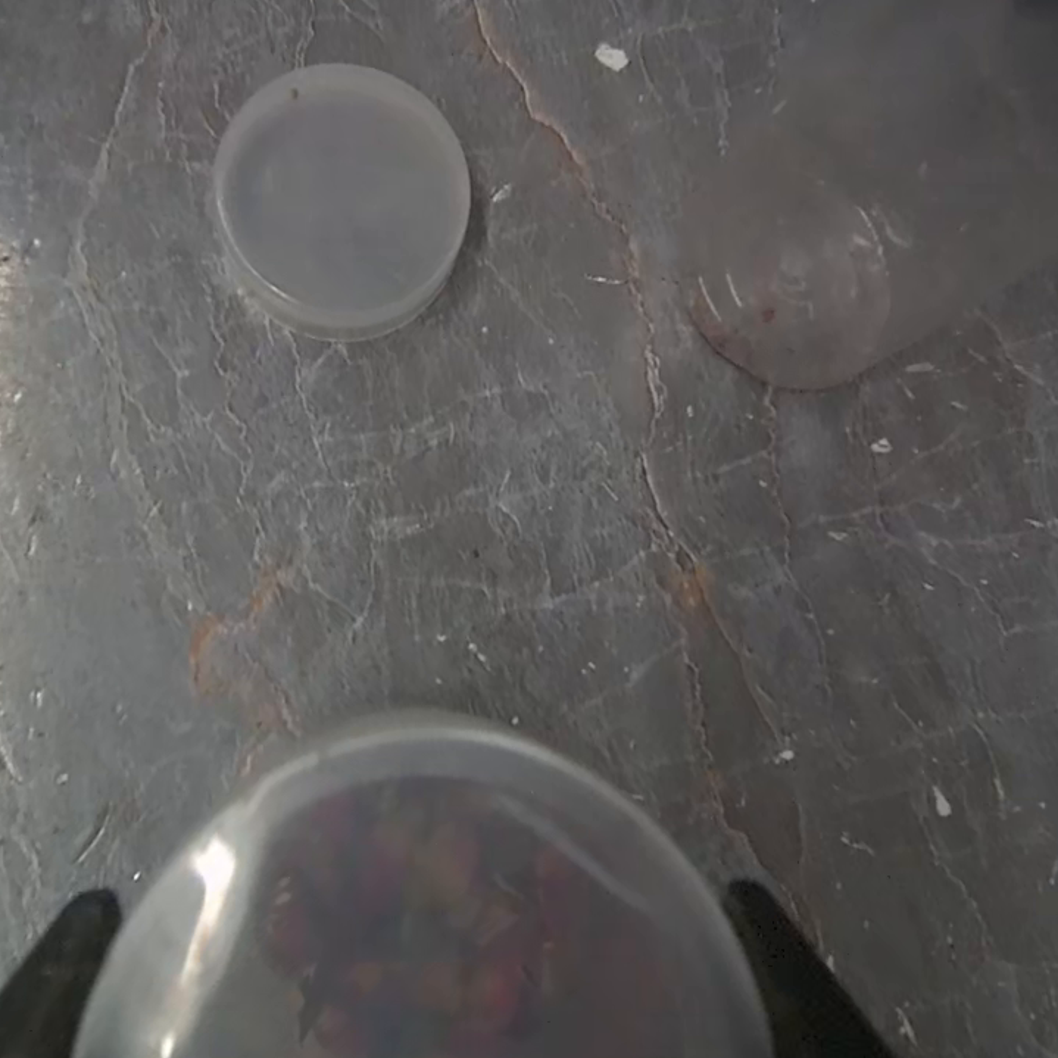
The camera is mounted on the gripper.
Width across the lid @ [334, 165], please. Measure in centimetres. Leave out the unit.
5.5
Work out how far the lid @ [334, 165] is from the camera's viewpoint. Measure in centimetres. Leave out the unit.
21.4
